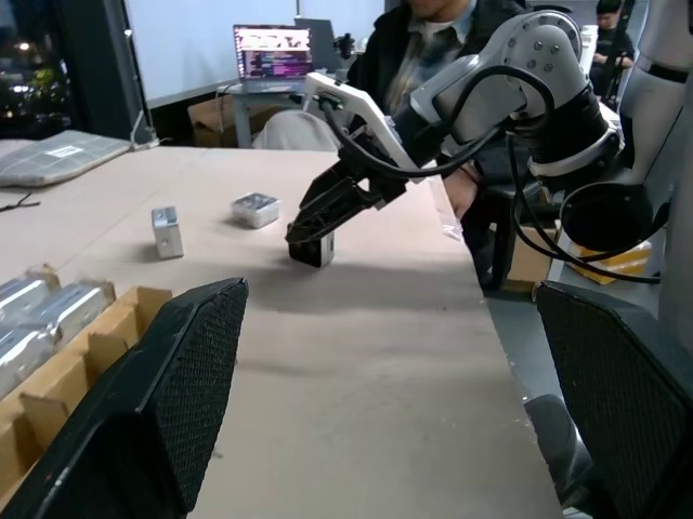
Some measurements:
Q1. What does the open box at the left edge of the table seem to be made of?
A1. It seems to be made of cardboard.

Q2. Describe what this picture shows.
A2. A robot arm reaches over a table holding small silvery objects and an open box, with people and a computer screen in the background.

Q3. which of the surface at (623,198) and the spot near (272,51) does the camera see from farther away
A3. The spot near (272,51).

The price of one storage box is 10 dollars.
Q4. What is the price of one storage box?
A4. One storage box costs 10 dollars.

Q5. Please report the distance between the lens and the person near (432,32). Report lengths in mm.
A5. Around 959 millimeters.

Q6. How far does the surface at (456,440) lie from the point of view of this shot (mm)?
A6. Around 232 millimeters.

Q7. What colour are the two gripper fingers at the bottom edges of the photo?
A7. The two gripper fingers are black.

